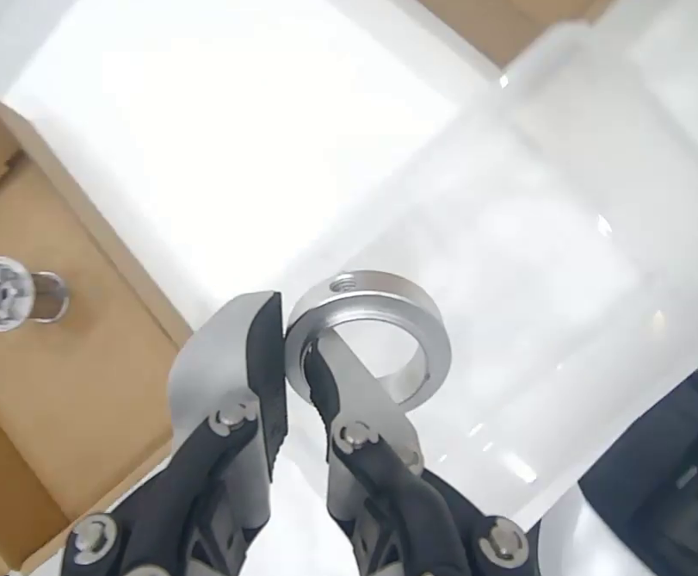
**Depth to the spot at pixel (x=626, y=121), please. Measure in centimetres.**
30.6 centimeters

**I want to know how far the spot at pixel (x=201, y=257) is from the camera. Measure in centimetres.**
32.9 centimeters

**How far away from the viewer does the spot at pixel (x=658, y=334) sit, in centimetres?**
34.7 centimeters

